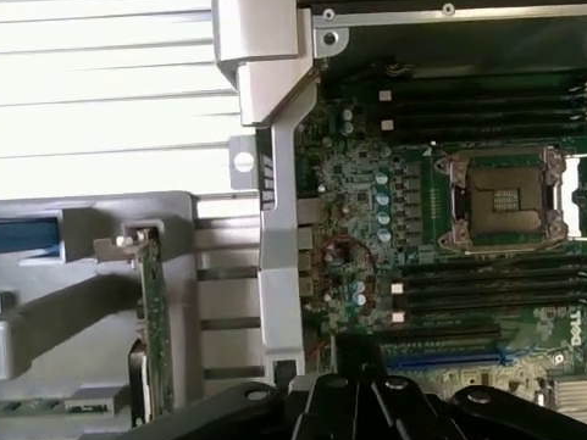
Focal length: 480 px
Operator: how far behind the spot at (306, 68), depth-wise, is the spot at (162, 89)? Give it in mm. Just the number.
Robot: 169
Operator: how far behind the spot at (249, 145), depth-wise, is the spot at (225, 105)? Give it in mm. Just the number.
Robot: 152
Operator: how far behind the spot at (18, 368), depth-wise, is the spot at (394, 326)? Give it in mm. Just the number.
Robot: 112
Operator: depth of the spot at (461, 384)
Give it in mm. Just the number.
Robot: 356
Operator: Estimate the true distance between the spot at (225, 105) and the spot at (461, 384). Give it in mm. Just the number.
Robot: 278
